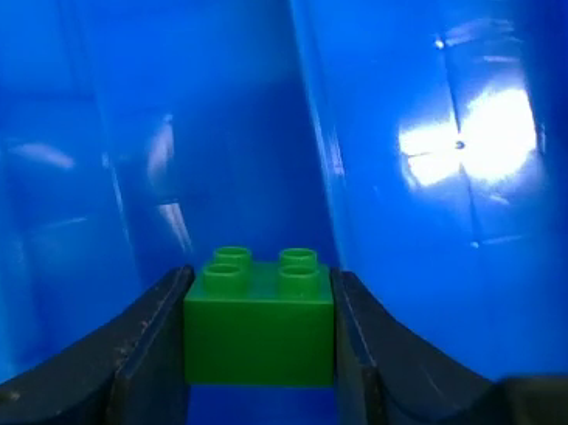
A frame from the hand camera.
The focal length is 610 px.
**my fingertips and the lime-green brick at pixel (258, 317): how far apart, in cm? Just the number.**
3

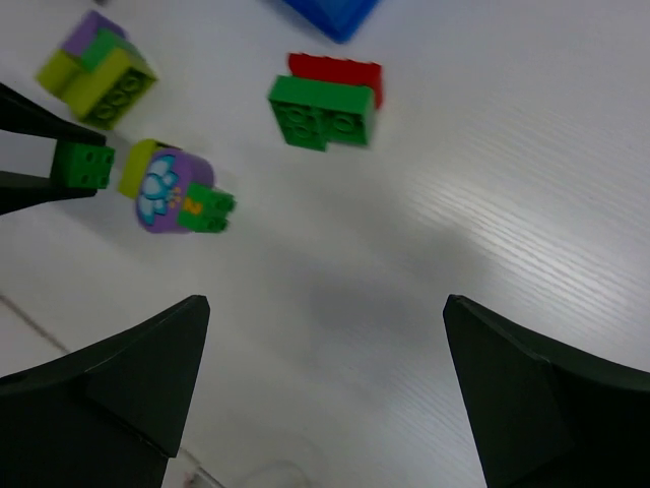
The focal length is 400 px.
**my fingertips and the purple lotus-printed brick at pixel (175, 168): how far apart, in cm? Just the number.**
19

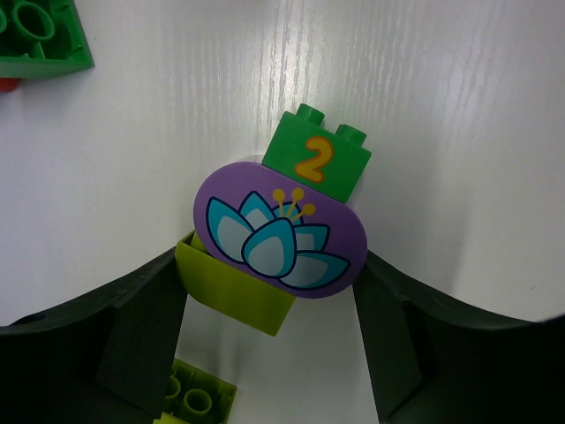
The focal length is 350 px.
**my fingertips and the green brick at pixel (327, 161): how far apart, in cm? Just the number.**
5

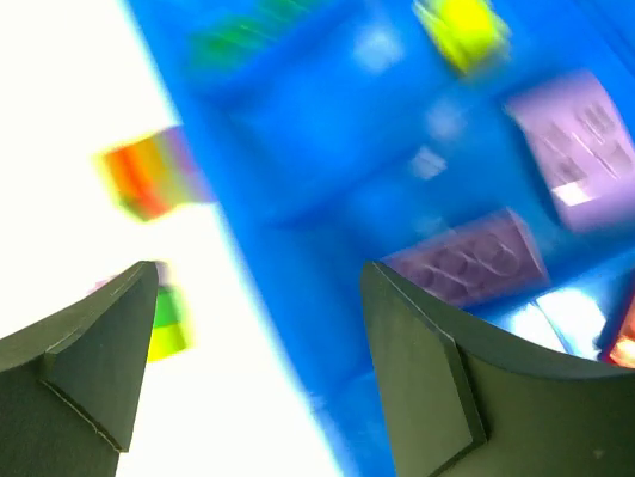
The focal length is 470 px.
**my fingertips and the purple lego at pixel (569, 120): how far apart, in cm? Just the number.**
15

